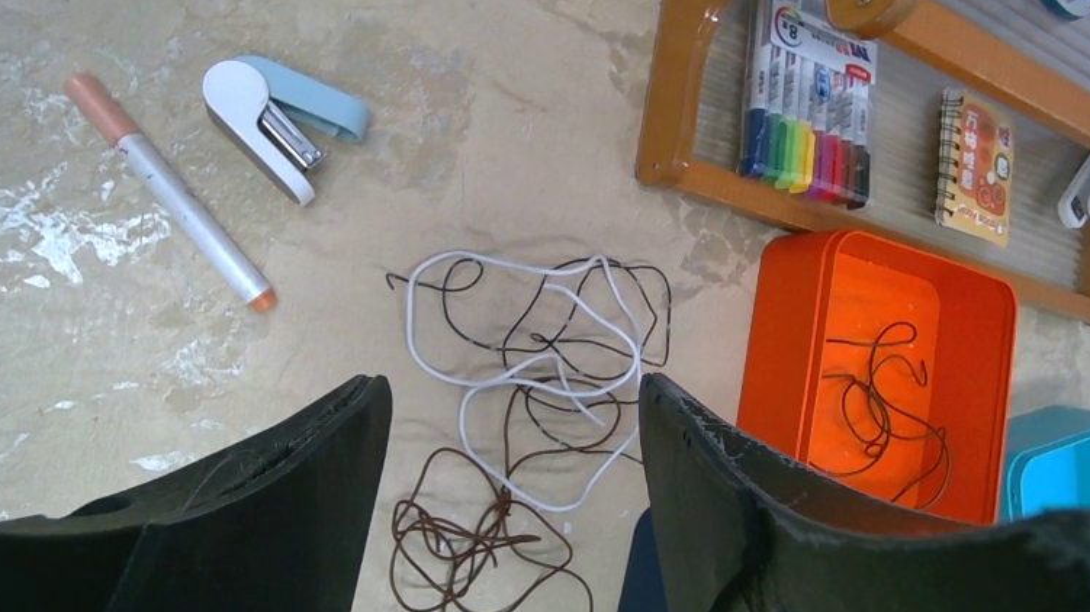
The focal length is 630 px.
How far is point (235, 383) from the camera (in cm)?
28.8
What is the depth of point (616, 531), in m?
0.368
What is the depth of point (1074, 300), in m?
0.524
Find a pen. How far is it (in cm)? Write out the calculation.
Location: (89, 94)
Opposite edges: (73, 77), (270, 307)
Size in the image = √((270 - 73)² + (307 - 77)²) = 303 px
Actual size ≈ 12.5 cm
Depth = focal length · actual size / size in the image = 630 · 12.5 / 303 = 26.0 cm
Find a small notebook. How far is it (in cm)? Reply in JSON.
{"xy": [977, 131], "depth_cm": 46.8}
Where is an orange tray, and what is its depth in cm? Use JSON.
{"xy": [849, 283], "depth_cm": 44.7}
